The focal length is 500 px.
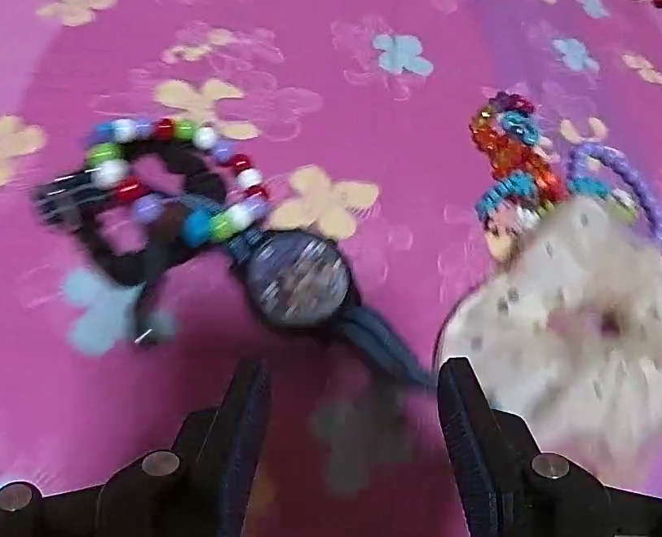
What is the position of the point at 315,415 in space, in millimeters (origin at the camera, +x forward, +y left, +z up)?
(167, 6, -51)

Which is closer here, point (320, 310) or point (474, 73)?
point (320, 310)

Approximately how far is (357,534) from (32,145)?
0.204m

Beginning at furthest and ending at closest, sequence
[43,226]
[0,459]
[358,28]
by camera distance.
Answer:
[358,28], [43,226], [0,459]

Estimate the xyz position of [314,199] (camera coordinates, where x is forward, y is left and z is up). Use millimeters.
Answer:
(205, 7, 28)

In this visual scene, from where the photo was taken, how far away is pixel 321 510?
15.3cm

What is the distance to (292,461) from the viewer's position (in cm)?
15.9

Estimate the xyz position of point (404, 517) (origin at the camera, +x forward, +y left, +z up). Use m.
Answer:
(0.157, -0.025, -0.086)

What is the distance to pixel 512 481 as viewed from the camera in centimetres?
7.4

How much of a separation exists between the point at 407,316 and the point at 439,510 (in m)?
0.074

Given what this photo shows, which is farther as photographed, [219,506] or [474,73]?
[474,73]

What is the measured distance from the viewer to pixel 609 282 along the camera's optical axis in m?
0.185

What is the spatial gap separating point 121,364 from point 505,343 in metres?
0.135

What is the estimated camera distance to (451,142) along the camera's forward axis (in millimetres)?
237

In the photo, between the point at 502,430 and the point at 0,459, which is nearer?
the point at 502,430

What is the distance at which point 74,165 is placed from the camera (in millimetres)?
189

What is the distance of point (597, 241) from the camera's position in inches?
7.52

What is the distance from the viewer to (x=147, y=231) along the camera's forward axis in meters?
0.165

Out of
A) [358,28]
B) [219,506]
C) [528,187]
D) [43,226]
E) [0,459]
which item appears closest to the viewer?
[219,506]

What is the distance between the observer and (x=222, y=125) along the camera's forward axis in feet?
0.699

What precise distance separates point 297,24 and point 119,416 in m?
0.216

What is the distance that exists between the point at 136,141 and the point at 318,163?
0.256ft

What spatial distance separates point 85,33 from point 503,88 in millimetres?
237
